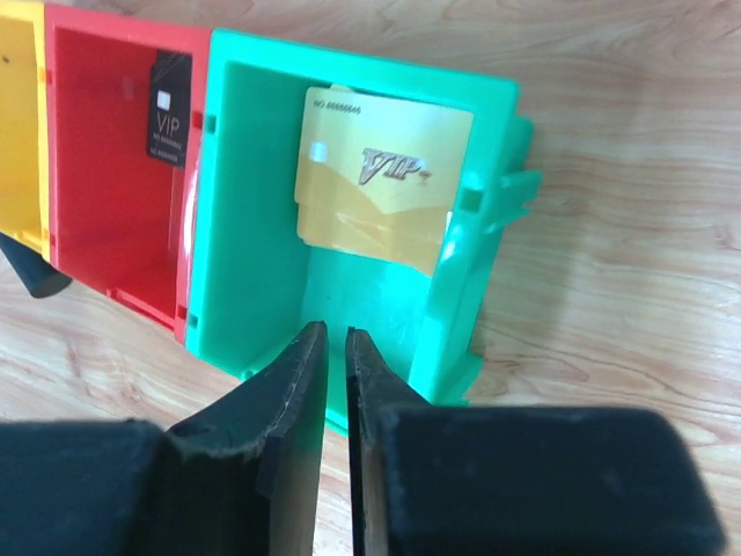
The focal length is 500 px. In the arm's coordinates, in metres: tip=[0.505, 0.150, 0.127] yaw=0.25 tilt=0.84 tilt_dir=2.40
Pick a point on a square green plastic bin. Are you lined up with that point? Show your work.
Square green plastic bin: pixel (269, 284)
Going straight down, the gripper lands at: (464, 273)
Offset right in the image ~ -0.091 m
Offset up in the image ~ -0.008 m
Image right, in the arm's axes = (cos(yaw), sin(yaw)) = (cos(0.25), sin(0.25)) = (0.969, 0.247)
Image up, in the arm's axes = (-sin(yaw), cos(yaw)) = (-0.247, 0.969)
Move = offset right * image right + offset up * image up = -0.091 * (0.969, 0.247) + (-0.008) * (-0.247, 0.969) = (-0.086, -0.030) m
Goal = tip + move = (0.505, 0.150) + (-0.086, -0.030) = (0.419, 0.120) m
Distance to move = sqrt((-0.086)**2 + (-0.030)**2) = 0.091 m
Lined up (within 0.02 m)? 0.091 >= 0.02, so no
